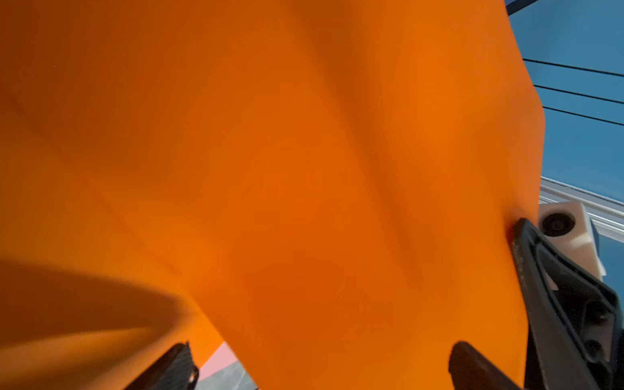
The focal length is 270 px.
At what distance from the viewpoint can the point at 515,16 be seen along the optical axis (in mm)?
275

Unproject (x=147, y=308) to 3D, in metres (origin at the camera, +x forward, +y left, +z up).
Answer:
(0.090, 0.053, -0.035)

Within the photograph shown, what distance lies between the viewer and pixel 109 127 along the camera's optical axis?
6.4 cm

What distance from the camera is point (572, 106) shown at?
0.328m

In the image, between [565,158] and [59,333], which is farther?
[565,158]

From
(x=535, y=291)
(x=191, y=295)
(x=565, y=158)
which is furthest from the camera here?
(x=565, y=158)

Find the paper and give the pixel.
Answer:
(279,175)

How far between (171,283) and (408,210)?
0.324 ft

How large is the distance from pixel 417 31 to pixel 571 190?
54.6cm

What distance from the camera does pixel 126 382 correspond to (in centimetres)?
9.3

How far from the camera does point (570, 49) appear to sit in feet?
0.900

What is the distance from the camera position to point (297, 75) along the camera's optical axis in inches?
3.51

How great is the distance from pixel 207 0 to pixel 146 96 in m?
0.026

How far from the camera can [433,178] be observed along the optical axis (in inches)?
4.91

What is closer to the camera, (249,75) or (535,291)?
(249,75)

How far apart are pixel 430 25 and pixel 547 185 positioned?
1.736 ft

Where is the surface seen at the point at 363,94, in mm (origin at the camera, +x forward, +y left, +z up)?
(108, -21, 37)

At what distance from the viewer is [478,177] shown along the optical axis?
0.136 meters
